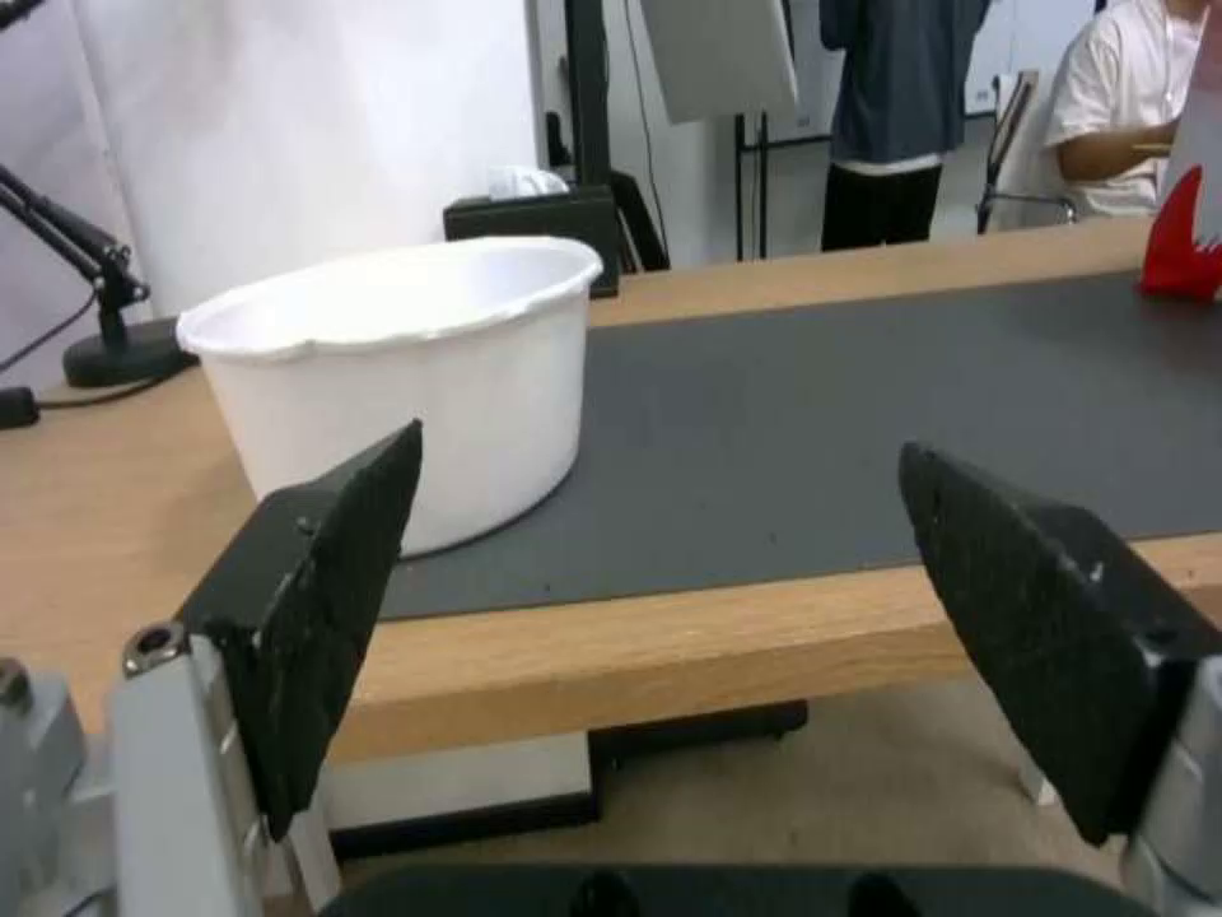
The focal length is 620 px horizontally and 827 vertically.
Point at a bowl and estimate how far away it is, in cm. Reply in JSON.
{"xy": [420, 368], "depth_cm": 27.6}
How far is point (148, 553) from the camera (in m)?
0.359
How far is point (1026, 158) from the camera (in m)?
1.990
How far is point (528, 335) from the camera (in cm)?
30.5
